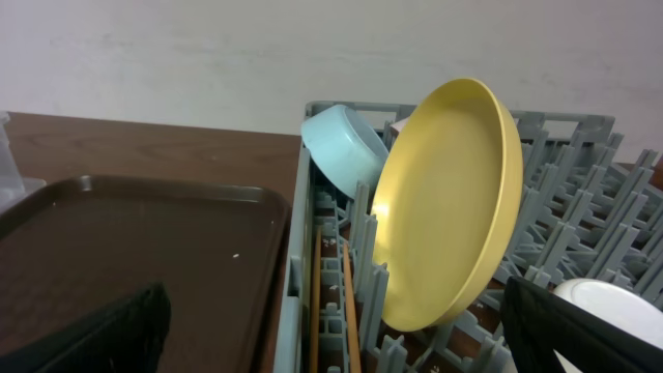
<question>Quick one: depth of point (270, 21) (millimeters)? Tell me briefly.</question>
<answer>Seen from the camera, point (270, 21) lies at a depth of 519mm.</answer>
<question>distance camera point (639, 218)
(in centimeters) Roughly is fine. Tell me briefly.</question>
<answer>The z-distance from the camera to point (639, 218) is 43cm.</answer>
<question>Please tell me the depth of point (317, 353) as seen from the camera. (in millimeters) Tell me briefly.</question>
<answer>Relative to the camera, point (317, 353) sits at a depth of 242mm.</answer>
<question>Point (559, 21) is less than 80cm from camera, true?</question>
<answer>yes</answer>
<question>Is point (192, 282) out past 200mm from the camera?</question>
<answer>yes</answer>
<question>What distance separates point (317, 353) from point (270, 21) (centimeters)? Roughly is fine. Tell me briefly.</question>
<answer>Going straight from point (317, 353) to point (270, 21) covers 47cm.</answer>
